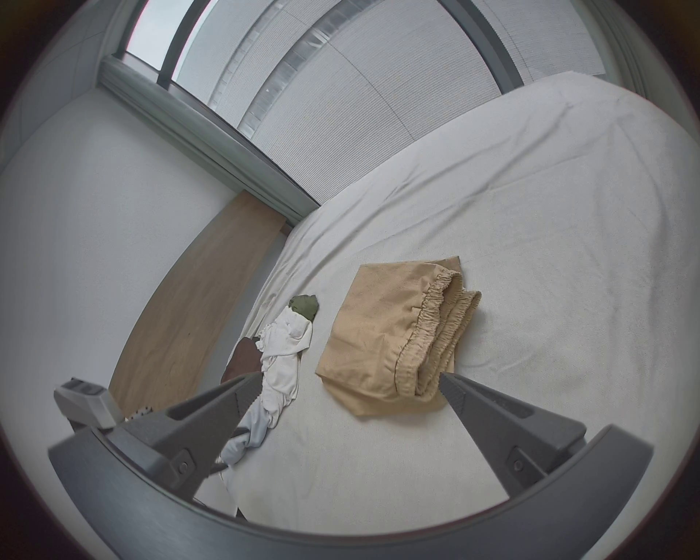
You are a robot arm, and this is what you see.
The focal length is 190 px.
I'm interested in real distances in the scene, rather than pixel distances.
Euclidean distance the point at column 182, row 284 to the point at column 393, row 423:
1.067 m
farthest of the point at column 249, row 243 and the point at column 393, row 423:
the point at column 249, row 243
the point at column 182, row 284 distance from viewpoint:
0.762 m
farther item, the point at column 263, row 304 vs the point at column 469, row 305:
the point at column 263, row 304
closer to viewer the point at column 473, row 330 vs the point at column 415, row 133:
the point at column 473, row 330
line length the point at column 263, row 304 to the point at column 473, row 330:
0.834 m
